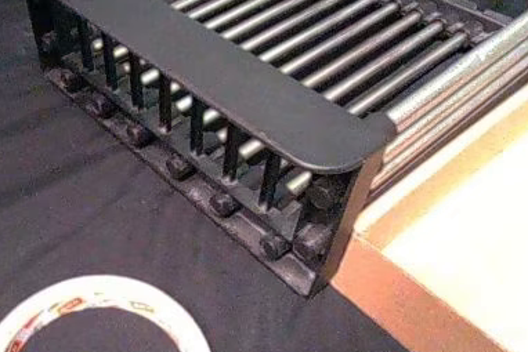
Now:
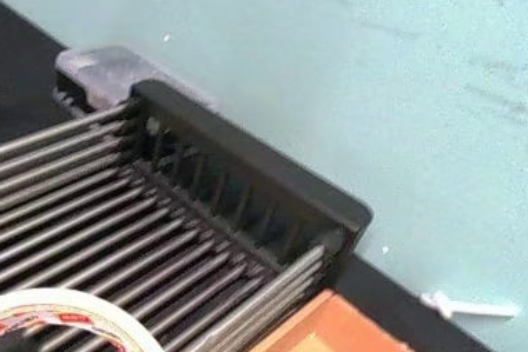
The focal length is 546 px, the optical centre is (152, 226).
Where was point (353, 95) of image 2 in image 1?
out of view
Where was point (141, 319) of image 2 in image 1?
[346, 95]
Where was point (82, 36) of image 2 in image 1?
out of view
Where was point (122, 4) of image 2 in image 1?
out of view
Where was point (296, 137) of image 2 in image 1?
out of view
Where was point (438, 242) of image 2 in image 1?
out of view
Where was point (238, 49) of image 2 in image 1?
out of view
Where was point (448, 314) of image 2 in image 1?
out of view
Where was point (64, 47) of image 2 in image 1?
out of view
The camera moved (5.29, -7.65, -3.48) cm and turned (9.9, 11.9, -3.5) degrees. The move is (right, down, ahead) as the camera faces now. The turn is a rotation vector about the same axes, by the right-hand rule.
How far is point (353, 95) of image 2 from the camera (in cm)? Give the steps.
Match in image 1: out of view, so can't triangulate
Depth by eye ≈ 42.9 cm
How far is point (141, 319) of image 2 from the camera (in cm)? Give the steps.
Match in image 1: (346, 95)
Lens distortion: small
With the camera's turn undone = (346, 95) rotated by (-9.9, -11.9, 3.5) degrees = (226, 204)
Disparity in y = 204 − 319 = -115 px
Pixels from centre = 204 − 226 = -22 px
Depth = (focal length × move down − pixels from centre × move ahead) ÷ disparity = (546 × (-7.65) − (-22) × (-3.48)) ÷ (-115) = (-4176.9 − 76.56) ÷ (-115) = -4253.46 ÷ (-115) = 37.0 cm
